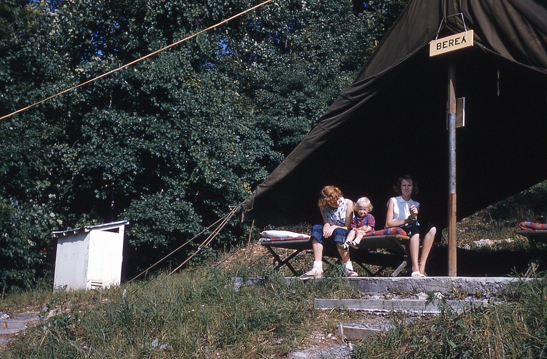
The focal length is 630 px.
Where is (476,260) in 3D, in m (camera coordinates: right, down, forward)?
(2.92, 1.16, 9.04)

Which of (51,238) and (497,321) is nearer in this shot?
(497,321)

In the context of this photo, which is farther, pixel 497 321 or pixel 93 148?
pixel 93 148

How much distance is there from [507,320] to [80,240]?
33.8 ft

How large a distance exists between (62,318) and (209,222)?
10.1 meters

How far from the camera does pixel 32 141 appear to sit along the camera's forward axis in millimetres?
14961

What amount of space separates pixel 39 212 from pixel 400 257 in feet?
33.1

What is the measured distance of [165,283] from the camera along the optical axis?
7789 mm

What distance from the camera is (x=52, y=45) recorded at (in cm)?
1669

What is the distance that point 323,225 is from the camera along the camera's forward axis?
23.6 ft

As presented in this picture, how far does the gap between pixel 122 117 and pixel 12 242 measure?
3.79 metres

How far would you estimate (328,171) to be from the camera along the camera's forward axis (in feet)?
26.3

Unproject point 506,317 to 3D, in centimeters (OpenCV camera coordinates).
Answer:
(171, 101, 460)

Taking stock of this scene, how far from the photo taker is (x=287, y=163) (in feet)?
25.0

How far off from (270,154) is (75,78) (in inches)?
210

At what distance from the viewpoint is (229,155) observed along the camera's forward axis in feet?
50.9

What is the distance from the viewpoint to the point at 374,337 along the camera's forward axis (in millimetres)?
4875

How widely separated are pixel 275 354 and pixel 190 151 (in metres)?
10.4

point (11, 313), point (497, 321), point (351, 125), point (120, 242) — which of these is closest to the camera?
point (497, 321)

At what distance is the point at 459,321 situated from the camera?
178 inches

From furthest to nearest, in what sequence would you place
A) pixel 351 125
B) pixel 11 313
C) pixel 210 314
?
1. pixel 11 313
2. pixel 351 125
3. pixel 210 314

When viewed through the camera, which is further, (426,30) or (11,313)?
(11,313)

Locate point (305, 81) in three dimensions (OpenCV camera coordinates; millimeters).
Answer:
(878, -2662, 17062)
